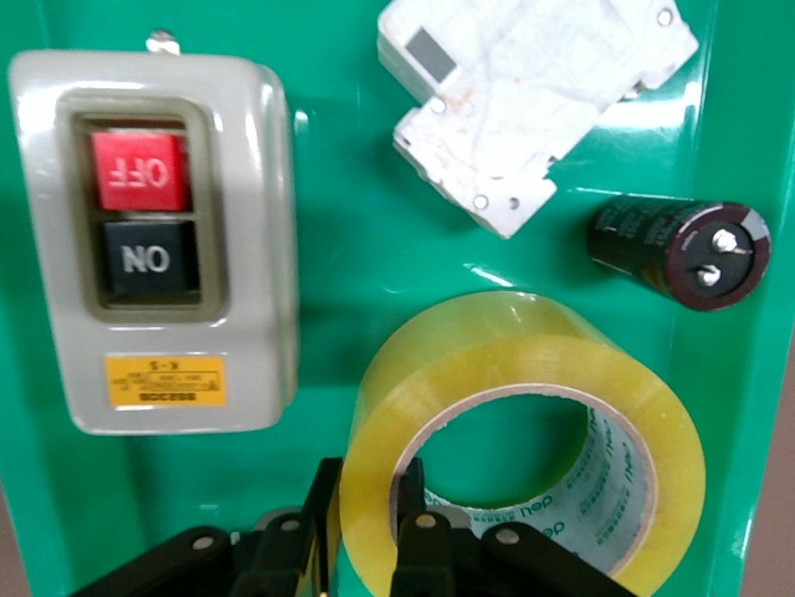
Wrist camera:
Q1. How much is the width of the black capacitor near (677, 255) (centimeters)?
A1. 2.8 centimeters.

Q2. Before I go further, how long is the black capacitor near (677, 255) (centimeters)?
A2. 5.4 centimeters.

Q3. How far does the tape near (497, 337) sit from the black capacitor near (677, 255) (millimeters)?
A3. 53 millimeters.

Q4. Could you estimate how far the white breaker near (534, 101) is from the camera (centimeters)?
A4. 13.0 centimeters.

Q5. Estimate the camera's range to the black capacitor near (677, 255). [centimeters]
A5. 12.8 centimeters.

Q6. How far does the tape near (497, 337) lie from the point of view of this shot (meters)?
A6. 0.128 meters.

